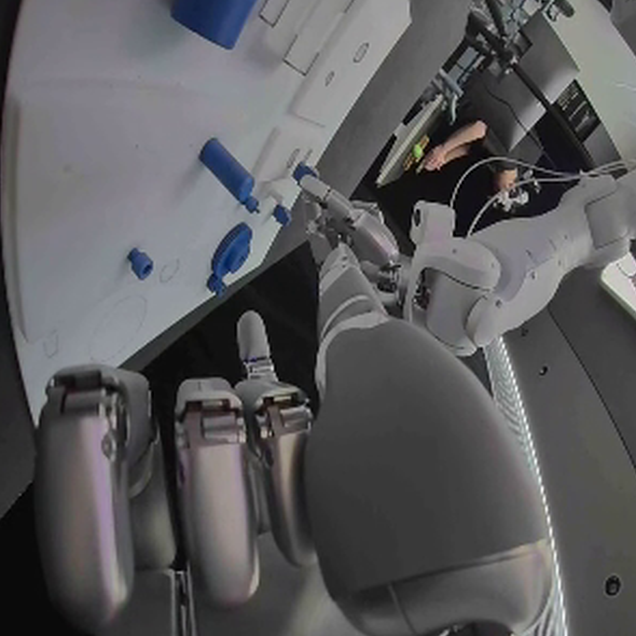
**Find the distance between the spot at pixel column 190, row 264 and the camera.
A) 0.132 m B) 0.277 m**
B

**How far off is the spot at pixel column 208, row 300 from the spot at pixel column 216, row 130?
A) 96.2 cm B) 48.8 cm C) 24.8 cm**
C

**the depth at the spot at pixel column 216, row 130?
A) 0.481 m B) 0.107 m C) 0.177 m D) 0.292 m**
C

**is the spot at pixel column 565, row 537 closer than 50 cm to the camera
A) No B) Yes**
A

